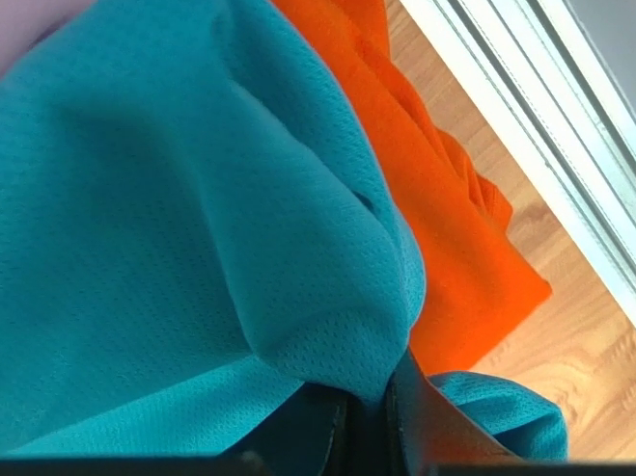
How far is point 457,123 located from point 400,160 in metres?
0.05

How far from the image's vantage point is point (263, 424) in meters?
0.09

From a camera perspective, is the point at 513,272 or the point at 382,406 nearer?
the point at 382,406

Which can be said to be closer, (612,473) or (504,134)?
(612,473)

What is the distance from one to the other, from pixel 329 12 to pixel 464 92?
2.59 inches

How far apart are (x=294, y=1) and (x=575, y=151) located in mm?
152

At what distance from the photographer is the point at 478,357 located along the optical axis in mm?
228

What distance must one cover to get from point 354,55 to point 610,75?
5.83 inches

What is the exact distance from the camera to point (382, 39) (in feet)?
0.66

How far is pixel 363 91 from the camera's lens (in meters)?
0.18

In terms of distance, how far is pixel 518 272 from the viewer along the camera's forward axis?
21.5 centimetres

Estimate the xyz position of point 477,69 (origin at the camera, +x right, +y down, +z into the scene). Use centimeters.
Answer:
(6.2, -6.5, 23.8)

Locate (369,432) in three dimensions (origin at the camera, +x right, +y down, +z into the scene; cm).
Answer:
(0.8, 2.9, 9.1)

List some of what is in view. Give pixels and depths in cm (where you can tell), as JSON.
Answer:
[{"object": "orange t-shirt", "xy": [403, 141], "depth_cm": 18.6}, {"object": "teal-blue t-shirt", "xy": [101, 212]}]

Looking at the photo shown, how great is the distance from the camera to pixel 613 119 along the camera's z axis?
0.27m

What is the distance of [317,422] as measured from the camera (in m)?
0.09

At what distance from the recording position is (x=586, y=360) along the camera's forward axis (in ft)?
0.88

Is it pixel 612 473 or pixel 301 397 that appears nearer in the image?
pixel 612 473
